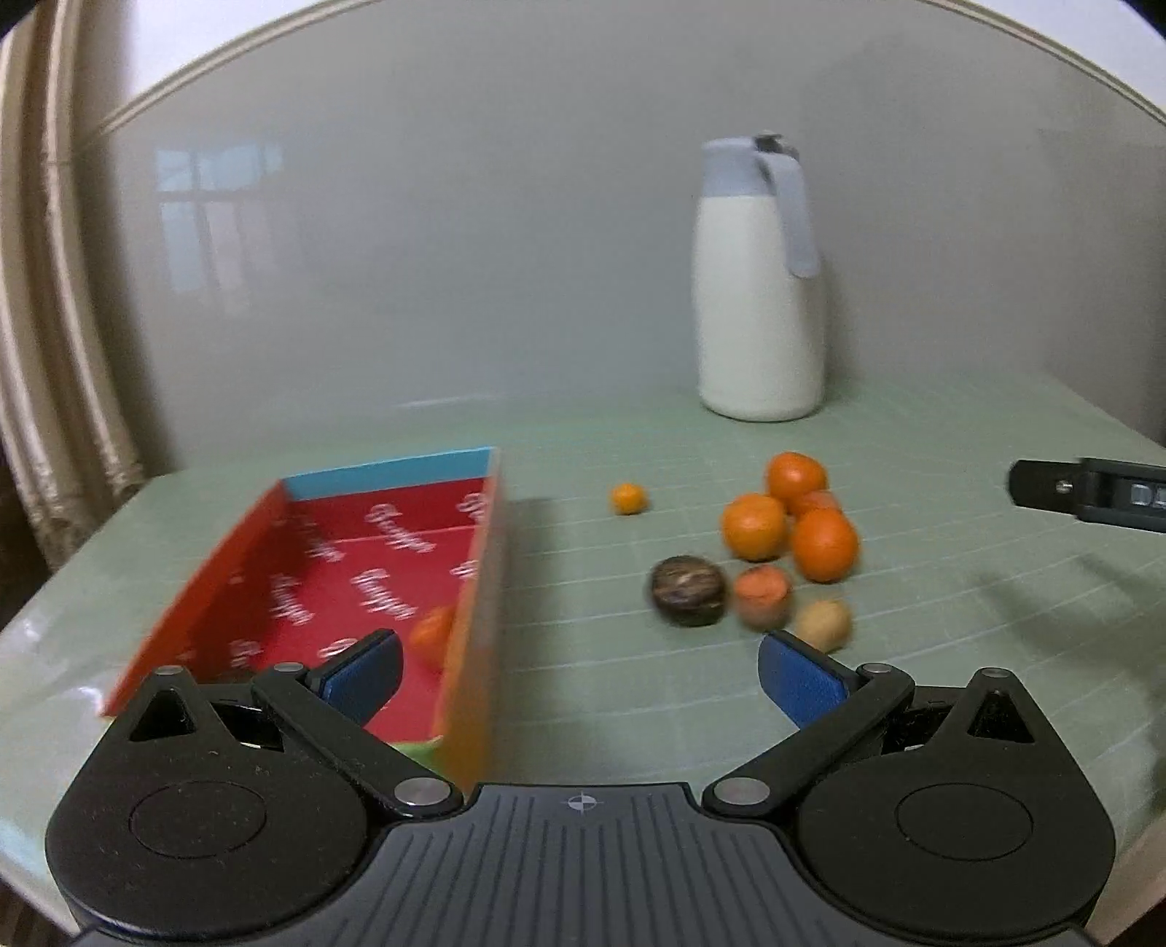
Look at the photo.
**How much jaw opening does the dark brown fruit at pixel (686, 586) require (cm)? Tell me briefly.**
Something like 4.1 centimetres.

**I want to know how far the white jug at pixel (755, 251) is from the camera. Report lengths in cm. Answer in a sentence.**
It's roughly 41.6 centimetres from the lens.

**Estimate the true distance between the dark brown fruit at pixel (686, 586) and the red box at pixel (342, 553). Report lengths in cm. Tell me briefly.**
About 24.5 centimetres.

